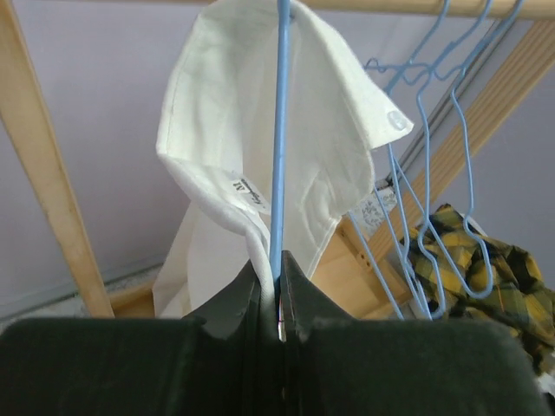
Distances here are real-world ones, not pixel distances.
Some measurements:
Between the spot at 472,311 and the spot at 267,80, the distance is 58 centimetres.
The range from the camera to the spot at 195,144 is 17 centimetres.
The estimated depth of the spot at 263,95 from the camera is 18 centimetres.
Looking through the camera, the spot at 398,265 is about 73 centimetres away.
